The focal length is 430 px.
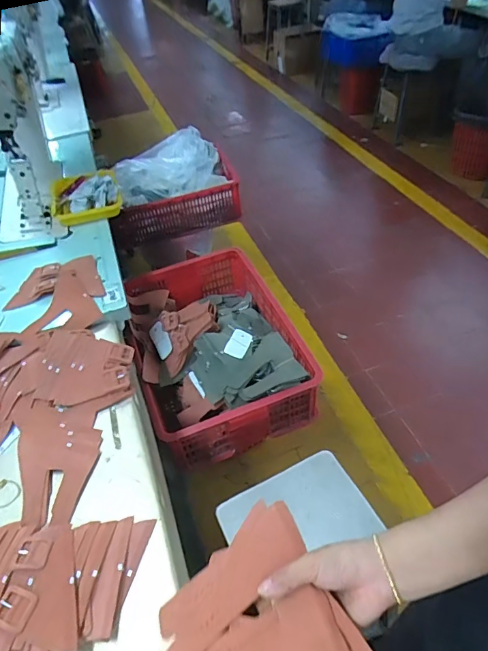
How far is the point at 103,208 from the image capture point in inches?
45.59

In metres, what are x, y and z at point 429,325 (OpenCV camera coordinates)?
(0.807, -0.001, 1.862)

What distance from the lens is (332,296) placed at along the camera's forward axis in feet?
6.50

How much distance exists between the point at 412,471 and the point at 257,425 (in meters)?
0.65

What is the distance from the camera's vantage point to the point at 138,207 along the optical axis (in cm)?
162.5

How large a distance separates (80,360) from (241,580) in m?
0.55

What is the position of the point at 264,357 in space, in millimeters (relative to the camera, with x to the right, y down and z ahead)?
(52, 81, 1070)

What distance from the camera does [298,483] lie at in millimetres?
881

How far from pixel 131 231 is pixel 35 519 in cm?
126.3

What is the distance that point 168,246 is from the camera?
1.81 meters

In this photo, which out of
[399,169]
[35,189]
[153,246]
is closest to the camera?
[35,189]

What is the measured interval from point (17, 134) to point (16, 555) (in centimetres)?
97.7

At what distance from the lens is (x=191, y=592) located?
0.43 metres

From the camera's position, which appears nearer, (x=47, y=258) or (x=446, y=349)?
(x=47, y=258)

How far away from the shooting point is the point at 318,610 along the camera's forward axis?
15.79 inches

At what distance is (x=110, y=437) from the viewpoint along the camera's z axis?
30.13 inches

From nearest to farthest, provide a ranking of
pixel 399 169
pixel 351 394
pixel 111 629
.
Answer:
pixel 111 629 < pixel 351 394 < pixel 399 169

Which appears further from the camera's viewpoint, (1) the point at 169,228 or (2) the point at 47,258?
(1) the point at 169,228

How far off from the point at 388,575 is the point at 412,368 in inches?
55.57

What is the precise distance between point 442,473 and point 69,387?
47.37 inches

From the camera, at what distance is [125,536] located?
0.65m

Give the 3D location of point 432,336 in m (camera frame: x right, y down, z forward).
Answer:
(0.802, 0.048, 1.823)

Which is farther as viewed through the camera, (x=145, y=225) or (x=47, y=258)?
(x=145, y=225)
